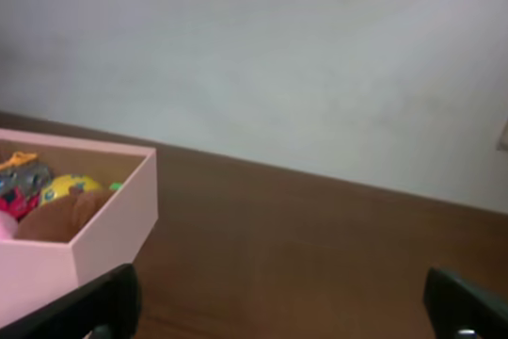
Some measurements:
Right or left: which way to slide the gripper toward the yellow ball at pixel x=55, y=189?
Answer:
left
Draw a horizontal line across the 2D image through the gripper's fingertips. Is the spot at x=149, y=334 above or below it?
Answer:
below
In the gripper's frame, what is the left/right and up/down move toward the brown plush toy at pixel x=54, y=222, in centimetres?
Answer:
21.3 centimetres to the left, then 8.8 centimetres down
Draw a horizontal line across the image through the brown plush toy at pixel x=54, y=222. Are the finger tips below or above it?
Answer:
below
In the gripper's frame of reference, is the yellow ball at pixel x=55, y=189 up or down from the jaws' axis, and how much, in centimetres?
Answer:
9.0 centimetres down
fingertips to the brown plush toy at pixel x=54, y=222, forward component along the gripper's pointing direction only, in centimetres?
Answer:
15.7 centimetres
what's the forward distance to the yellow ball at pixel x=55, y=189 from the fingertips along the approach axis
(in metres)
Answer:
0.223 metres
